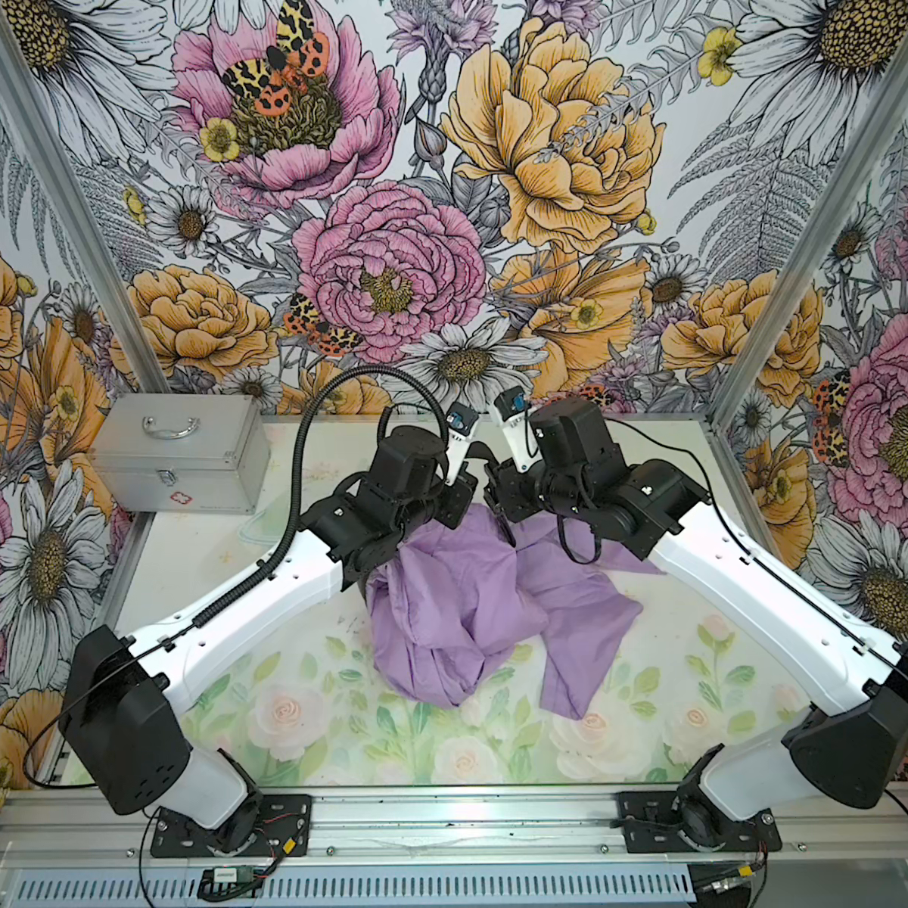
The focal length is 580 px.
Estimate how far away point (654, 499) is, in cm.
50.7
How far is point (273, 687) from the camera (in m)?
0.88
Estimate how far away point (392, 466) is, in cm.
56.4
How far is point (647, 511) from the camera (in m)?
0.50
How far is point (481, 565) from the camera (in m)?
0.87
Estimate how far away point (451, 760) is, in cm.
81.1
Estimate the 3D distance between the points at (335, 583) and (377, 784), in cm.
41.4
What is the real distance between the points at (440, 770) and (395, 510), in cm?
44.4
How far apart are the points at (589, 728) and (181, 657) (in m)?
0.63
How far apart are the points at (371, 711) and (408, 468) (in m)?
0.47
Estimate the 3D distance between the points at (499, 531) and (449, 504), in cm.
19.2
